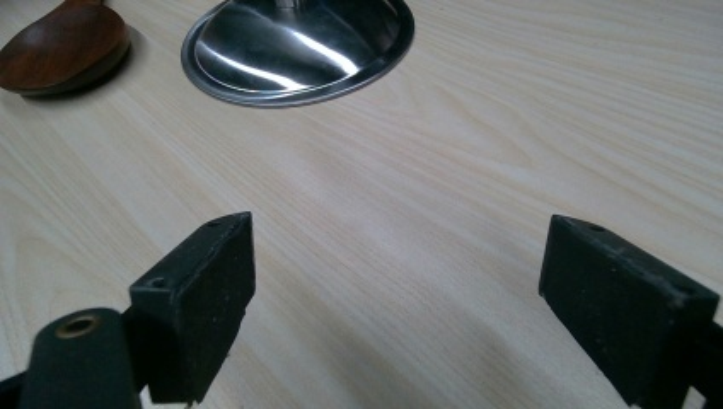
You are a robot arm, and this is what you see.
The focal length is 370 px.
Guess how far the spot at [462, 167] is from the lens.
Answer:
It's roughly 16.3 cm from the lens.
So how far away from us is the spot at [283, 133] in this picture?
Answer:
It's roughly 18.5 cm from the lens.
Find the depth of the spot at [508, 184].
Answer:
Around 15.6 cm.
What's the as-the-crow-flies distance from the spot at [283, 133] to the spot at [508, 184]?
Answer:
approx 10.9 cm
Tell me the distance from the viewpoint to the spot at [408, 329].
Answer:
Maybe 12.5 cm.
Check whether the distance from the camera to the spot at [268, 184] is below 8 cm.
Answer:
nope
